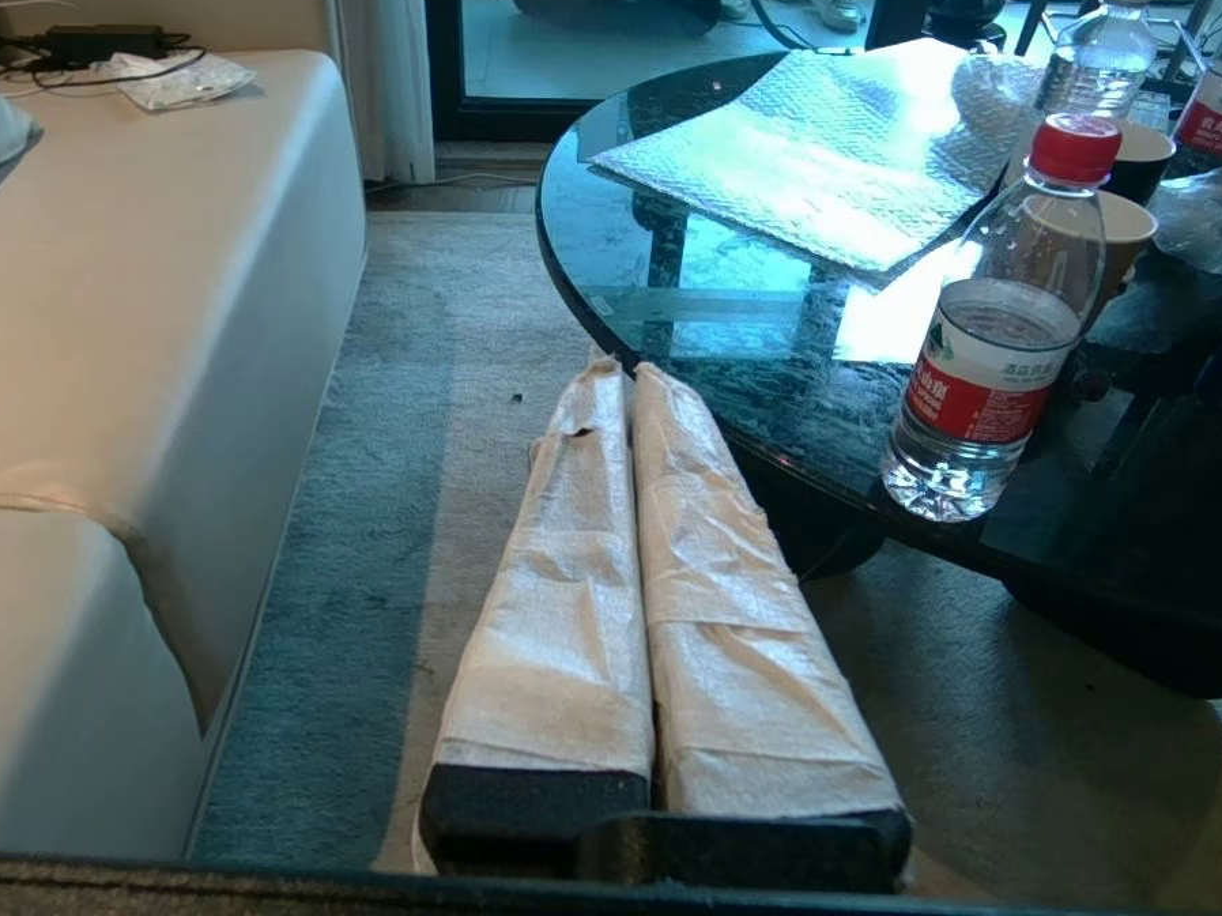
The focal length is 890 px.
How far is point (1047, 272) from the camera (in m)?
0.394
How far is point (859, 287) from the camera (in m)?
0.676
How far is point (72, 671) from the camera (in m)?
0.453
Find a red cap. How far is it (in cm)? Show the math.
Position in the image: (1075, 149)
Endpoints: (1034, 140), (1115, 156)
Apparent span = sqrt((1115 - 1034)**2 + (156 - 140)**2) = 83 px
Physical span ~ 3.2 cm
Distance = focal length * physical span / apparent span = 890 * 3.2 / 83 = 34.3 cm
